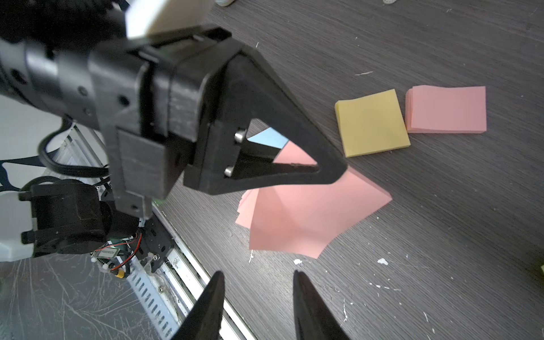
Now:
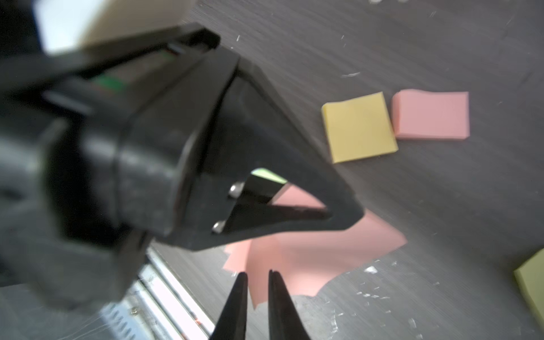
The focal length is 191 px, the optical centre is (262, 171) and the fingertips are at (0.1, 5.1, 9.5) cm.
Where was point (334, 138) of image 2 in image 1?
[346, 134]
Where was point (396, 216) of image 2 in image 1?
[408, 210]
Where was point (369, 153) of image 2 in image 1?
[380, 147]
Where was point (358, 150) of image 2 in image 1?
[369, 144]
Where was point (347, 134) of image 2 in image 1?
[359, 129]
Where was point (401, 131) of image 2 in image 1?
[413, 125]
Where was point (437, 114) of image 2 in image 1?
[452, 108]
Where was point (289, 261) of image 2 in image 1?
[291, 223]
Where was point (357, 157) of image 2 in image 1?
[369, 151]
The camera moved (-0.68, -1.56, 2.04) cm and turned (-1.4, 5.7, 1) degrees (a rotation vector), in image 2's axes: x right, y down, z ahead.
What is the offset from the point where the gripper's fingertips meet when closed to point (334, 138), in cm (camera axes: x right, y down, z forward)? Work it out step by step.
Match in image 1: (346, 134)
Lens distortion: small
Without the rotation = (346, 134) rotated by (1.4, -5.7, -1) degrees = (324, 129)
Shift in x = 324 - 334 = -10 px
Pixels from centre = 324 - 262 = 62 px
Depth = (focal length * move right - pixels from centre * move ahead) / shift = (191 * (-0.68) - 62 * 2.04) / (-10) = (-129.88 - 126.48) / (-10) = -256.36 / (-10) = 25.6 cm
Right of the camera: about 9.8 cm
Down from the camera: about -4.1 cm
From the fingertips = (right, down, depth) - fingertips = (9.8, -4.1, 25.6) - (0.1, 5.1, 9.5) = (9.7, -9.2, 16.1) cm
Would the fingertips close on that exact spot? no
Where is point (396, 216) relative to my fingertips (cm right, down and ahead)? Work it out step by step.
Match in image 1: (408, 210)
Lens distortion: small
Without the rotation = (408, 210) rotated by (1.4, -5.7, -1) degrees = (380, 201)
Shift in x = 380 - 396 = -16 px
Pixels from centre = 380 - 262 = 118 px
Depth = (focal length * move right - pixels from centre * move ahead) / shift = (191 * (-0.68) - 118 * 2.04) / (-16) = (-129.88 - 240.72) / (-16) = -370.6 / (-16) = 23.2 cm
Right of the camera: about 16.5 cm
Down from the camera: about 5.1 cm
From the fingertips = (right, down, depth) - fingertips = (16.5, 5.1, 23.2) - (0.1, 5.1, 9.5) = (16.4, 0.0, 13.7) cm
Would the fingertips close on that exact spot? no
